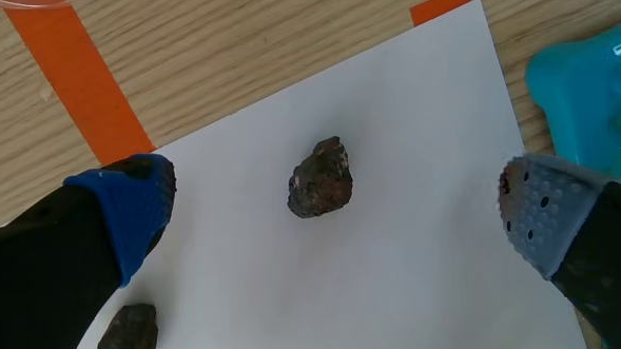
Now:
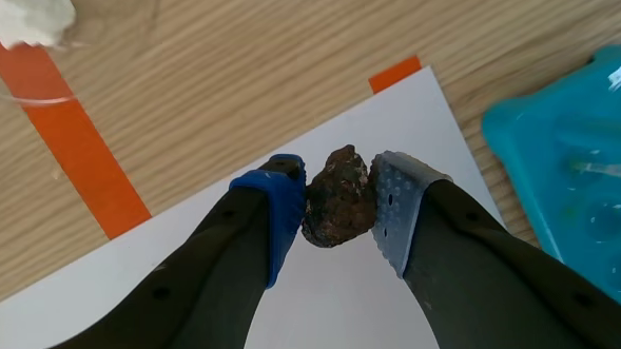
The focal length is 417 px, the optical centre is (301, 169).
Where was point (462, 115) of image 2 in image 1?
[507, 58]
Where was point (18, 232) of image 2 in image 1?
[1, 158]
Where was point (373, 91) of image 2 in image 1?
[414, 23]
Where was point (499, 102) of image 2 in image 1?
[549, 47]
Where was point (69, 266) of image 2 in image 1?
hidden
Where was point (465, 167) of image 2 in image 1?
[504, 116]
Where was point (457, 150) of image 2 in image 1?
[497, 97]
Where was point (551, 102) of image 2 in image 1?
[613, 49]
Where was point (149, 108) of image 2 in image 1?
[157, 23]
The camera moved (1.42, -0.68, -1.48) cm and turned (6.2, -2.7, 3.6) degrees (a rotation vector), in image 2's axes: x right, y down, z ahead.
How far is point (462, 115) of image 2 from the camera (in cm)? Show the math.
Match in image 1: (507, 58)
Lens distortion: small
Without the rotation = (507, 58) rotated by (-6.2, 2.7, -3.6) degrees = (521, 90)
Parallax in x = 521 - 462 = 59 px
Pixels from centre = 521 - 301 = 220 px
Depth = (focal length * move right - pixels from centre * move ahead) / parallax = (417 * 1.42 - 220 * (-1.48)) / 59 = (592.14 - (-325.6)) / 59 = 917.74 / 59 = 15.6 cm
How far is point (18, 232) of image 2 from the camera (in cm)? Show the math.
Match in image 1: (1, 158)
Lens distortion: small
Without the rotation = (1, 158) rotated by (-6.2, 2.7, -3.6) degrees = (30, 221)
Parallax in x = 30 - 18 = 12 px
Pixels from centre = 30 - 301 = -271 px
Depth = (focal length * move right - pixels from centre * move ahead) / parallax = (417 * 1.42 - (-271) * (-1.48)) / 12 = (592.14 - 401.08) / 12 = 191.06 / 12 = 15.9 cm
